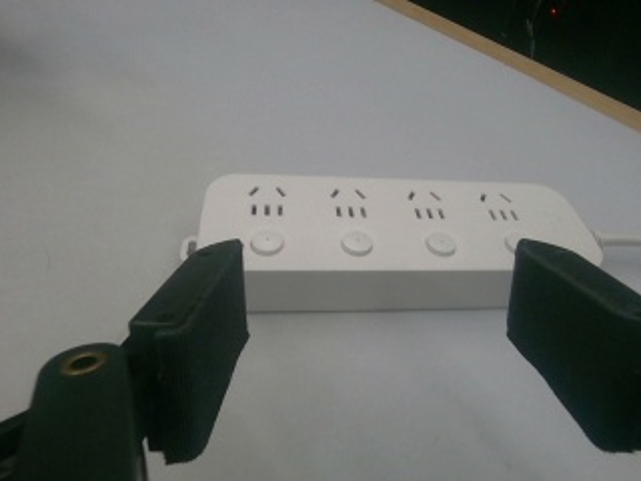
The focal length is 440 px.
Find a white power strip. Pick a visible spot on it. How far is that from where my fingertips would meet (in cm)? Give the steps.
Where the fingertips would meet: at (364, 265), depth ≈ 11.2 cm
White power strip: at (363, 245), depth ≈ 20.3 cm
Ahead = object depth - fingertip depth = 20.3 - 11.2 = 9.1 cm
Right of the fingertips ≈ 0.7 cm
Down from the fingertips ≈ -0.4 cm
Straight-line distance = √(ahead² + right² + down²) = √(9.1² + 0.7² + (-0.4)²) = 9.1 cm
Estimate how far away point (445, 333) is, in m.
0.215
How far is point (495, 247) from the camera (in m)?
0.216
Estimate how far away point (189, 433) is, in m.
0.071
